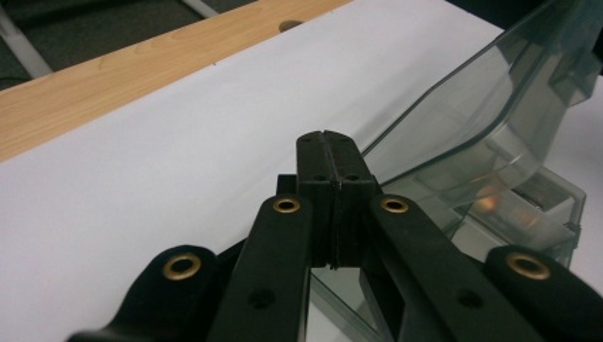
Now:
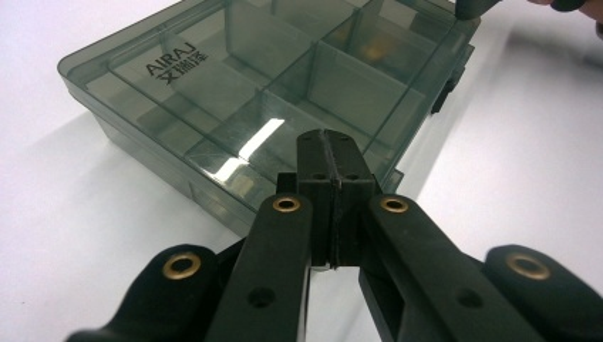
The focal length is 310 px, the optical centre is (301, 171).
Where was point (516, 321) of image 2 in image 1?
on the gripper
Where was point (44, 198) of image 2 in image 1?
hidden
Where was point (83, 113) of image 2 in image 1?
hidden
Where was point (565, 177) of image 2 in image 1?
out of view
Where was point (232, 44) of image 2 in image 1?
hidden
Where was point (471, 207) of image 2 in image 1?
out of view
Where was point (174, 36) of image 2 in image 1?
hidden
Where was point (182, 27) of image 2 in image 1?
hidden
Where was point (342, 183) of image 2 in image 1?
on the gripper
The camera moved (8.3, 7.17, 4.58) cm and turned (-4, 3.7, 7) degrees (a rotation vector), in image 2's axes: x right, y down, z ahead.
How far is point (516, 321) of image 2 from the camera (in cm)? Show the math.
Match in image 1: it moves with the camera, so can't triangulate
Depth by eye ≈ 4.7 cm
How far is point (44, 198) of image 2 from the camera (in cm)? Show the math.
Match in image 1: hidden, so can't triangulate
Depth by eye ≈ 13.9 cm
